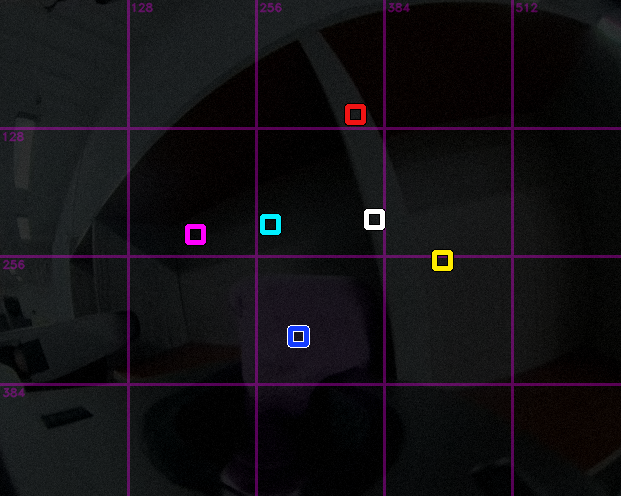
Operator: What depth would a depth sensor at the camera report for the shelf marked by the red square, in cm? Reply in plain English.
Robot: Maybe 7.3 cm.
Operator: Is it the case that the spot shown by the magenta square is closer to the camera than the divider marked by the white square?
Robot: No.
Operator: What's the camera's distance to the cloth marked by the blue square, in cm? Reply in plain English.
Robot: 6.2 cm from the camera.
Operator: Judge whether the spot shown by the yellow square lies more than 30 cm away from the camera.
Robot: No.
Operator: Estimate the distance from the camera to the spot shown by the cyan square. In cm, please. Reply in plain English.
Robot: The spot shown by the cyan square sits about 22.9 cm away.
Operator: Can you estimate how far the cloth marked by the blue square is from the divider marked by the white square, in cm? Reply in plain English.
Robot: I get 4.8 cm.
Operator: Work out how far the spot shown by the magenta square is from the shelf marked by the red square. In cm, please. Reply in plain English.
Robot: approx 28.2 cm
